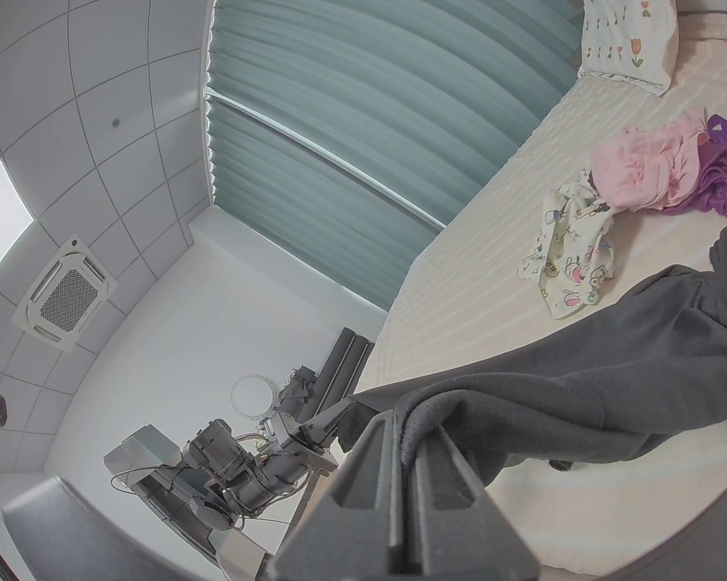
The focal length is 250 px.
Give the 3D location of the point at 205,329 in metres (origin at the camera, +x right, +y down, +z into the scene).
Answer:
(-1.914, 0.465, 2.766)

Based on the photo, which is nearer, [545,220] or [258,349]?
[545,220]

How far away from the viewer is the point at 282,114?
1730 millimetres

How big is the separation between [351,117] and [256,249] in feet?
6.732

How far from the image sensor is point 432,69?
1.110 meters

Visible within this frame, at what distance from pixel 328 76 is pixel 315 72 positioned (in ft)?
0.353

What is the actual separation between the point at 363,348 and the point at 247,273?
1.723 metres

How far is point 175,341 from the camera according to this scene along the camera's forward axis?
2.599m

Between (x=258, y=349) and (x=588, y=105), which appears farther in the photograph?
(x=258, y=349)

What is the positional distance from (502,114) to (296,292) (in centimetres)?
267.6

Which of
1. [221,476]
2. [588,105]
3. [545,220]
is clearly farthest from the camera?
[588,105]

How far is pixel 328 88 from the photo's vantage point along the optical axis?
4.732 ft

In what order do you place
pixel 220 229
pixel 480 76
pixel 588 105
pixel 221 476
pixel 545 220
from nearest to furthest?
pixel 221 476 < pixel 545 220 < pixel 588 105 < pixel 480 76 < pixel 220 229

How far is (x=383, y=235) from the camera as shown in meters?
2.301

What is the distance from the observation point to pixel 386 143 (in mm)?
1608

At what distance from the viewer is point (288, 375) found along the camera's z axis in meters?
2.844

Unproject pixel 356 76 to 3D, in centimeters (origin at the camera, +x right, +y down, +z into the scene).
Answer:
(-8.8, -138.8, 131.4)

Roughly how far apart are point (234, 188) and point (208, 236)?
0.703 m

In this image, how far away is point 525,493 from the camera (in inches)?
9.30

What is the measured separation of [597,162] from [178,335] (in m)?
3.620

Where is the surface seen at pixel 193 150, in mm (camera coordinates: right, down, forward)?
(-1875, -1465, 2200)

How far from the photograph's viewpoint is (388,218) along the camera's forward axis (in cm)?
212.6

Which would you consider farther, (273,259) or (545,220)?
(273,259)
